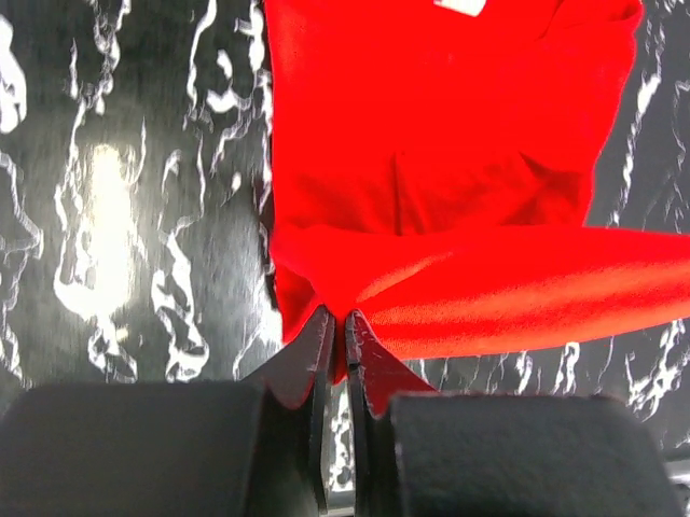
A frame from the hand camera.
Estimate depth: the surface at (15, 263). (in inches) 9.6 in
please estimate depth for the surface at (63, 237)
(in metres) 0.246 m
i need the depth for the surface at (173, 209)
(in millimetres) 258 mm
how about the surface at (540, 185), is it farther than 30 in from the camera no
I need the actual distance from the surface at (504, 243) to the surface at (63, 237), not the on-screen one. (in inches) 9.7 in
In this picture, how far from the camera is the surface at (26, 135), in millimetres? 226 mm
